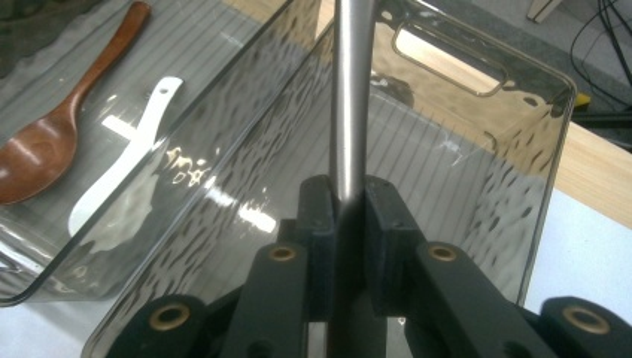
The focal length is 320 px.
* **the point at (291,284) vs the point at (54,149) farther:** the point at (54,149)
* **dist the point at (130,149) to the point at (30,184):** 5.8 cm
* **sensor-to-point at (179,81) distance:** 24.2 cm
